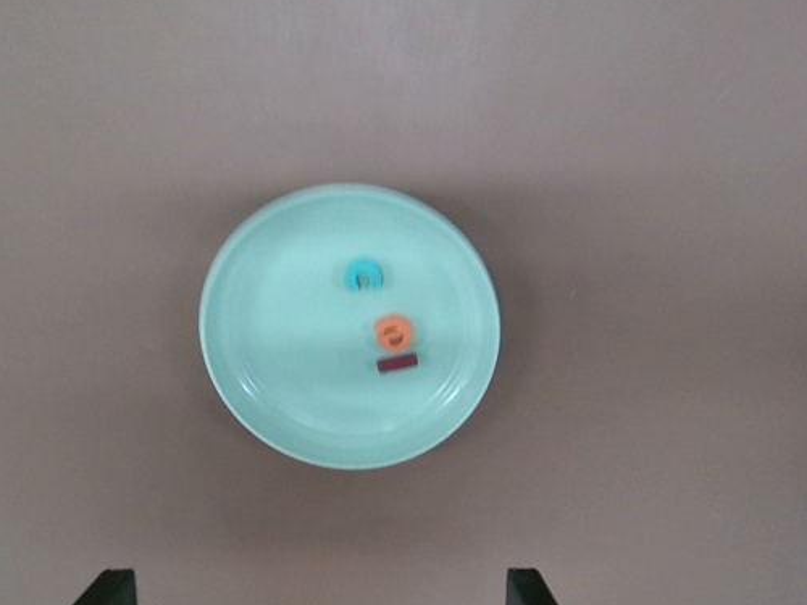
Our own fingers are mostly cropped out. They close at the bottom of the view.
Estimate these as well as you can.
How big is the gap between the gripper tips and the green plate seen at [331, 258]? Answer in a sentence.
That's about 0.277m.
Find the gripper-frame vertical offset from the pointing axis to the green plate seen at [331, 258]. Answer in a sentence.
Shift 0.097m up.
